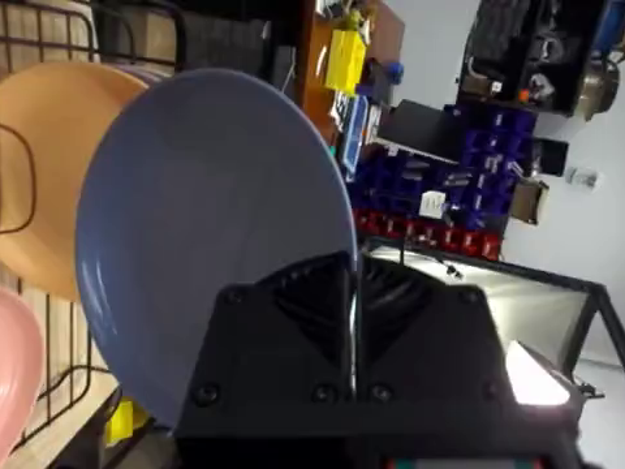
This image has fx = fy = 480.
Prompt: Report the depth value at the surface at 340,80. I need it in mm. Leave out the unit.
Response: 1486

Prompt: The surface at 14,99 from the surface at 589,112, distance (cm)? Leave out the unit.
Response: 379.4

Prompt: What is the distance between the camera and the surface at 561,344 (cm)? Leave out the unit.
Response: 229.5

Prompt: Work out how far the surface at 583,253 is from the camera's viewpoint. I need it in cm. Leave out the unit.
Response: 385.6

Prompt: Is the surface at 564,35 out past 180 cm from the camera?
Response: Yes.

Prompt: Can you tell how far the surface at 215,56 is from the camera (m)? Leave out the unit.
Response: 2.371

